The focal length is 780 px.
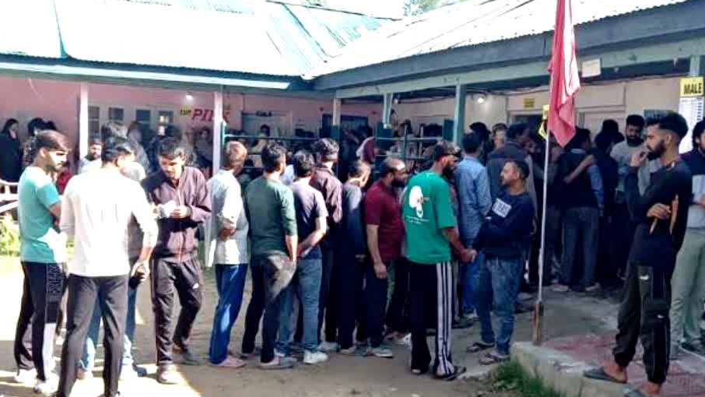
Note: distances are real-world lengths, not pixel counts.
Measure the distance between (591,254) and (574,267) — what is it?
0.28 metres

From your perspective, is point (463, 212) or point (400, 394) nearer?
point (400, 394)

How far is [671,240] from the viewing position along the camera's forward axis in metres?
4.77

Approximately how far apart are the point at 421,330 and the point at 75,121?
402 inches

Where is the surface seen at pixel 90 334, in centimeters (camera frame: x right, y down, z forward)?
(-196, 102, 578)

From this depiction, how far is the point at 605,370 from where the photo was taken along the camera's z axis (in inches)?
205

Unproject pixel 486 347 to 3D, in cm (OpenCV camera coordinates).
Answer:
(116, 129, 676)

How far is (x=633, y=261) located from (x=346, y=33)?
1195 cm

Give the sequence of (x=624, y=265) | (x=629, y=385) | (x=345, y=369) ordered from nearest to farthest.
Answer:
(x=629, y=385) < (x=345, y=369) < (x=624, y=265)

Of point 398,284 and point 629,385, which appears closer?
point 629,385

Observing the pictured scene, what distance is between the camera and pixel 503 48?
27.8ft

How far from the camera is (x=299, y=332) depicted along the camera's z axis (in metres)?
6.96

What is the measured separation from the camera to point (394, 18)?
17297 mm

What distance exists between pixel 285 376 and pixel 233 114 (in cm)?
1019

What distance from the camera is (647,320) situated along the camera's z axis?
4.67 metres

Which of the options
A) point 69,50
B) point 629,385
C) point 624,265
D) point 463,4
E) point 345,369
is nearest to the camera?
point 629,385

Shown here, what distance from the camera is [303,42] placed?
15.0 meters

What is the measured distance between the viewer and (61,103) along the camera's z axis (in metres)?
14.2

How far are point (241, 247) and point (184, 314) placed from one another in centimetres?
77

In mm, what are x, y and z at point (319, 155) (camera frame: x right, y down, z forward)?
(-283, -369, 6682)

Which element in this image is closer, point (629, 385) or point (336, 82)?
point (629, 385)

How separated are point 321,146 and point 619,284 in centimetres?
391

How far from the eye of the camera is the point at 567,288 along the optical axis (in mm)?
8365
